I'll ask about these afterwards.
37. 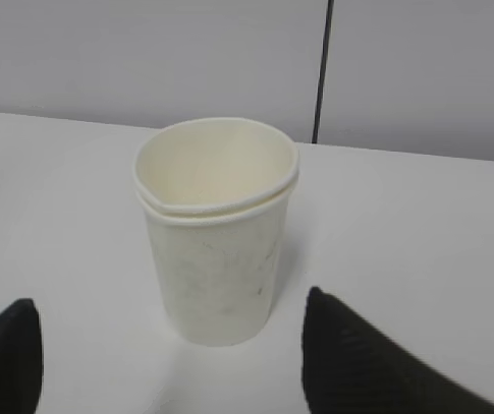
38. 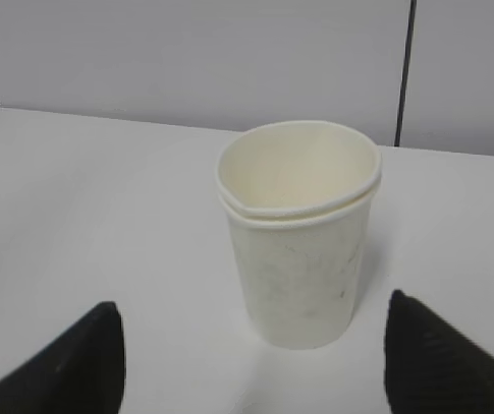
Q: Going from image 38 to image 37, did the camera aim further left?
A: No
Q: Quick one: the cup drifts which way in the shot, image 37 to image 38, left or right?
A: Right
